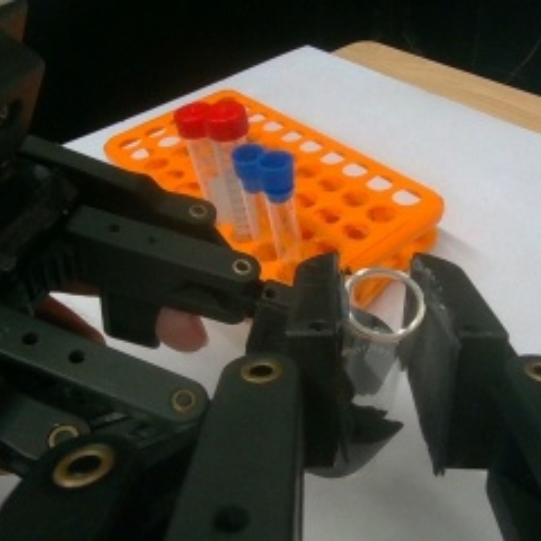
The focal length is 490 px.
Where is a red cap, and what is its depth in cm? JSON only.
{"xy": [228, 125], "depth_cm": 22.6}
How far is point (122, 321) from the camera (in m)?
0.16
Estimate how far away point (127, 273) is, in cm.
13.0
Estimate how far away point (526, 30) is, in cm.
138.4
